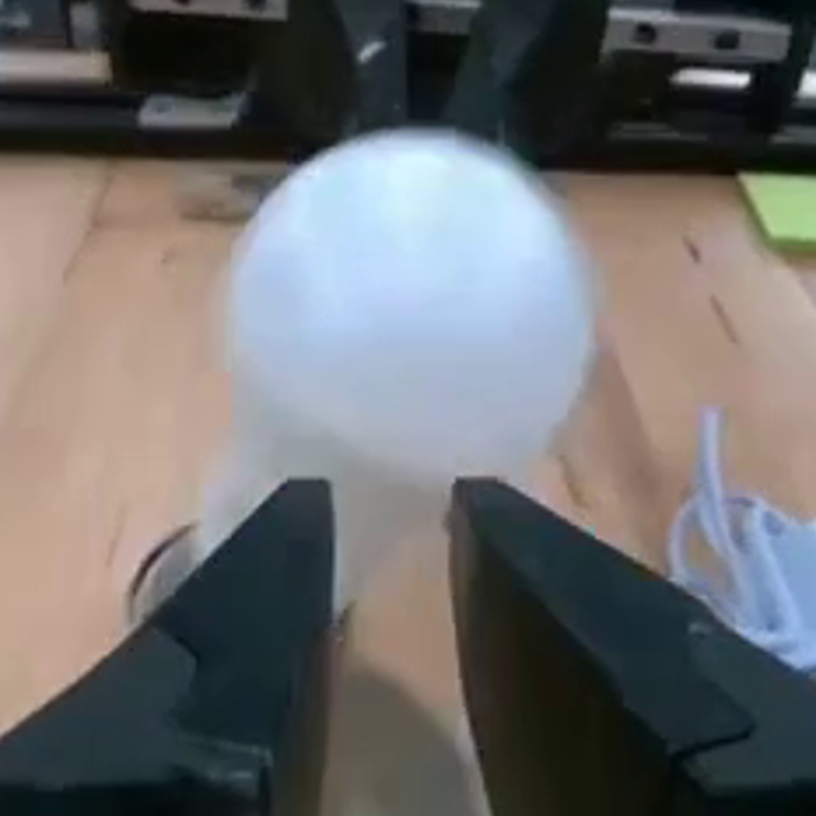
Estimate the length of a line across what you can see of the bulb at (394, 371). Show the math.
Actual size ≈ 5.3 cm
Endpoints: (225, 315), (557, 426)
Apparent size = sqrt((557 - 225)^2 + (426 - 315)^2) = 350 px
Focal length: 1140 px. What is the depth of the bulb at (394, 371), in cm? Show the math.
Depth = focal length * actual size / apparent size = 1140 * 5.3 / 350 = 17.3 cm
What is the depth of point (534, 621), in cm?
7.9
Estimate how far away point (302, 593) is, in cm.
7.8
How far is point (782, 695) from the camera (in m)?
0.065
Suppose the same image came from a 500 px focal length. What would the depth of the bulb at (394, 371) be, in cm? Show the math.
Depth = focal length * actual size / apparent size = 500 * 5.3 / 350 = 7.6 cm
